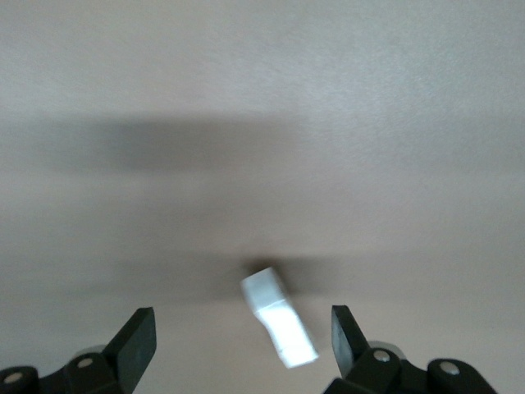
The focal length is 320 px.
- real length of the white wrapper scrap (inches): 2.6
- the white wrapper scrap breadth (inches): 0.8
